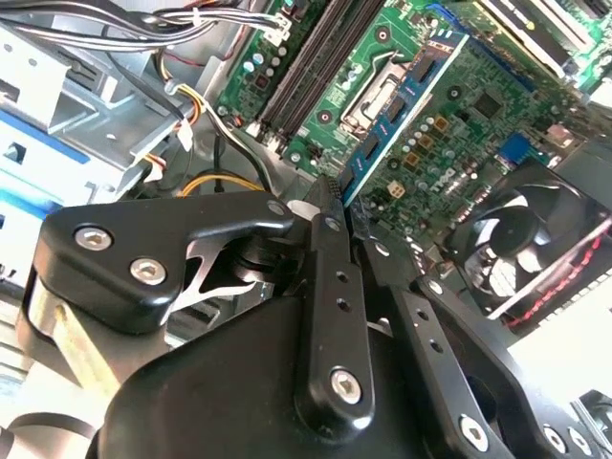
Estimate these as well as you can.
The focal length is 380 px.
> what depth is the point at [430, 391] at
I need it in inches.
2.9
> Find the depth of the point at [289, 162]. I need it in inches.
13.5
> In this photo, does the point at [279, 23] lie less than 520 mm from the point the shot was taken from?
yes
